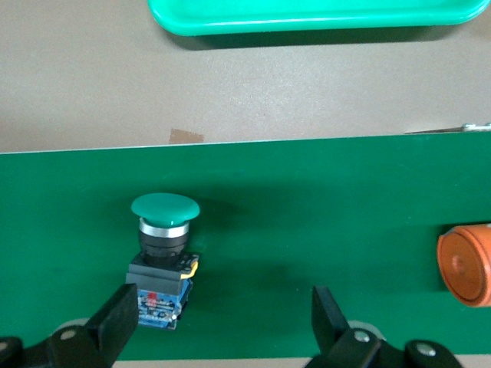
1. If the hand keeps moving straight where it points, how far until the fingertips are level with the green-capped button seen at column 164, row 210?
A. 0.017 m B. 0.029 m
A
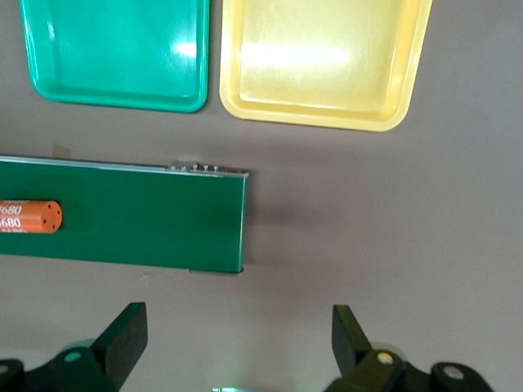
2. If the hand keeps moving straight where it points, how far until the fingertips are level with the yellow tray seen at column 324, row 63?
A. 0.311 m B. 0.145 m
A
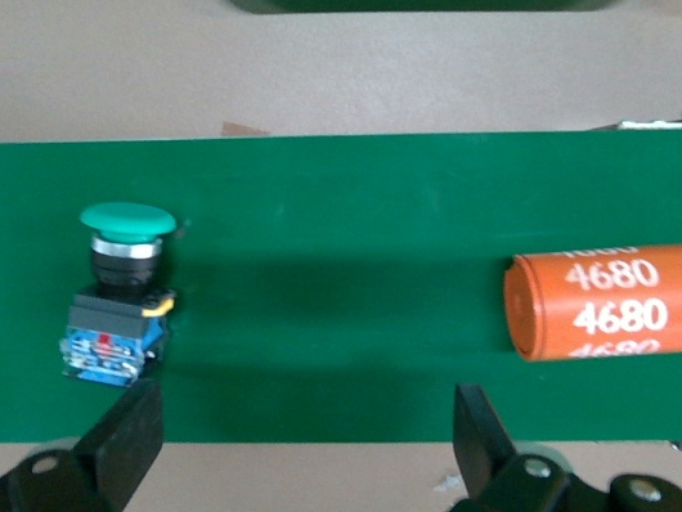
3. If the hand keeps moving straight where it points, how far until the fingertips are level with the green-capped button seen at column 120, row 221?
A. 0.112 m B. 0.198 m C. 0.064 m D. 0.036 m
C
